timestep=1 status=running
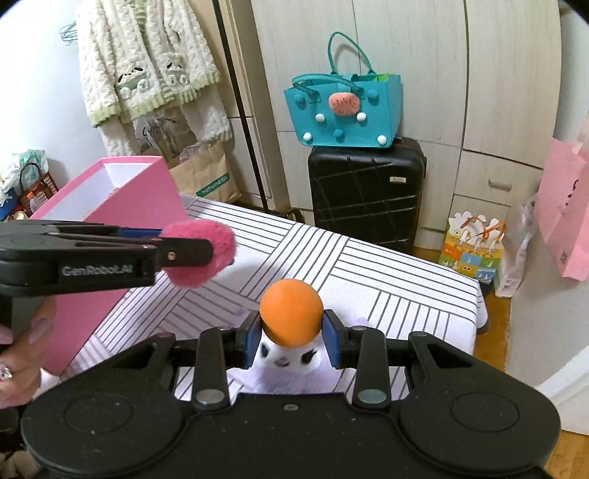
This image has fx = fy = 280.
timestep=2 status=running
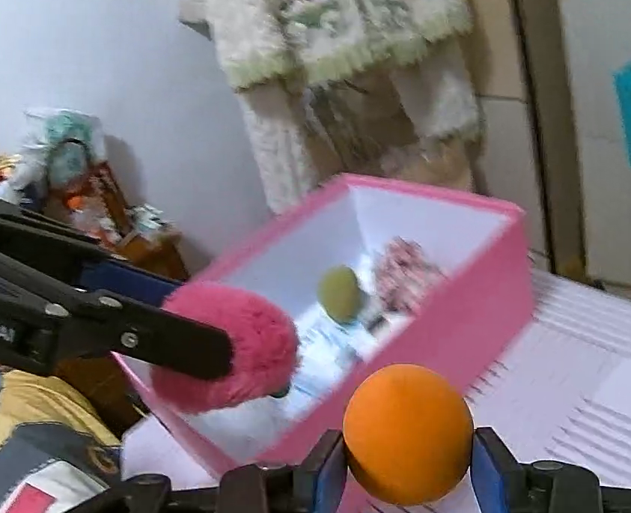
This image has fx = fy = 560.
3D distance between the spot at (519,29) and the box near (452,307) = 25.0 inches.
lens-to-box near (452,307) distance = 14.1 inches.
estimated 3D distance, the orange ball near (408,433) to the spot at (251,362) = 2.9 inches.
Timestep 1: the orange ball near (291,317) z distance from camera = 5.5 inches.
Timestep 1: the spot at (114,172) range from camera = 14.8 inches.
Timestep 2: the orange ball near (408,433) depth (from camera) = 5.2 inches.
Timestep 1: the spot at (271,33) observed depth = 27.2 inches.
